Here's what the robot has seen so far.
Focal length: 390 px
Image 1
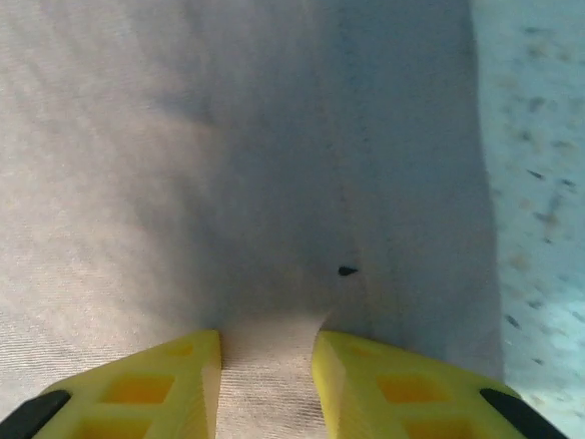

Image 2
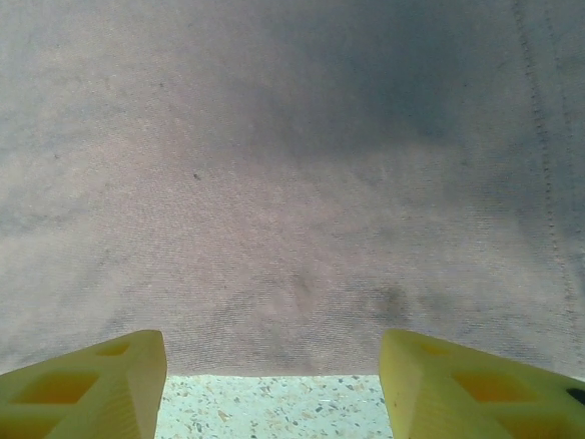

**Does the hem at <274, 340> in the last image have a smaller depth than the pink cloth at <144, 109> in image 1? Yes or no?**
no

